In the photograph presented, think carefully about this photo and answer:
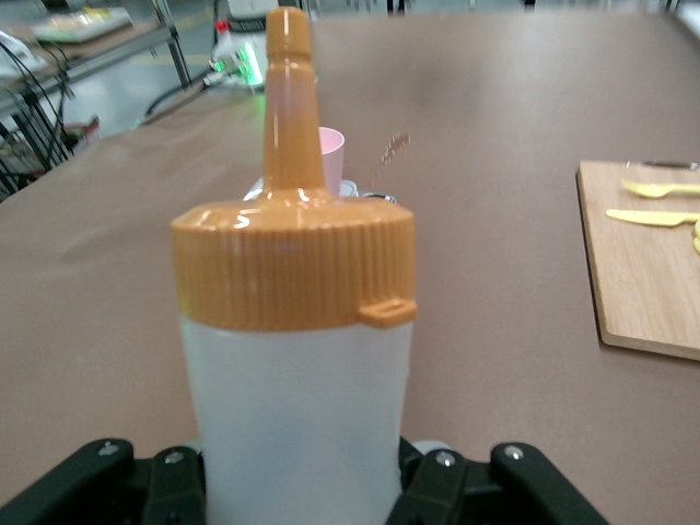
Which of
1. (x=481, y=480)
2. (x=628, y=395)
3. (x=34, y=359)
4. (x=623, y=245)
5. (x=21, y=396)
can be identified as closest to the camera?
(x=481, y=480)

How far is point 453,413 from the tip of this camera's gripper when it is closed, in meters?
0.225

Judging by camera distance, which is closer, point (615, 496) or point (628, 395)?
point (615, 496)

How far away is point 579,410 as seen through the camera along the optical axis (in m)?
0.348

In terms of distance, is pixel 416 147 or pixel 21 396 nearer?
pixel 21 396

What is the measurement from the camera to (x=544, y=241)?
51.1 cm

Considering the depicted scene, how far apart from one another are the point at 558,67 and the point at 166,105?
89.7 cm

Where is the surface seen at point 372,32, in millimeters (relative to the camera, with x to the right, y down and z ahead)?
(62, -722, 1308)

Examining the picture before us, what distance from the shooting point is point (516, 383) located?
372mm

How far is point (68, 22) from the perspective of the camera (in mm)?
1608

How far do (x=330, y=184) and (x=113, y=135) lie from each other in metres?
0.614

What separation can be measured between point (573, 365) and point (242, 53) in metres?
0.936

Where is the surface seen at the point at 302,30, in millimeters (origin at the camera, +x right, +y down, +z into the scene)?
(-11, -51, 91)

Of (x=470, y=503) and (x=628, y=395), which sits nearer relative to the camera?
(x=470, y=503)

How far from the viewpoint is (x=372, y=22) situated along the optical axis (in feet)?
4.605

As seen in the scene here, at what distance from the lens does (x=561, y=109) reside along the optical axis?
2.558 feet

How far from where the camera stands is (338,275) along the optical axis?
0.242 feet

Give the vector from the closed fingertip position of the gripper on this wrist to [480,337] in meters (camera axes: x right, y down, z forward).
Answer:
(0.136, 0.012, 0.249)

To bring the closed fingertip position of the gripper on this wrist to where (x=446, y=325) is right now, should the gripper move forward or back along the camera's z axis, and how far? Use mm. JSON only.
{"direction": "forward", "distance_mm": 263}

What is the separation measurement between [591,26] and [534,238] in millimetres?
1001

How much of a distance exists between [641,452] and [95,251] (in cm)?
64.4

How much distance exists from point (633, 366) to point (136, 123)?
1.003m

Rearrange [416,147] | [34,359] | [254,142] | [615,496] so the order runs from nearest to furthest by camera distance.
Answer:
[615,496], [34,359], [416,147], [254,142]

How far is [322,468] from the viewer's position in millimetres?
87

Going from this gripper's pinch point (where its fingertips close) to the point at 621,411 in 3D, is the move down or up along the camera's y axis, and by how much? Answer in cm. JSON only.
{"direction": "down", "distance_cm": 6.1}

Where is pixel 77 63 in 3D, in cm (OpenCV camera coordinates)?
(-93.7, -68.2, 142.5)

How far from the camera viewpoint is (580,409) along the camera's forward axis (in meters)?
0.349
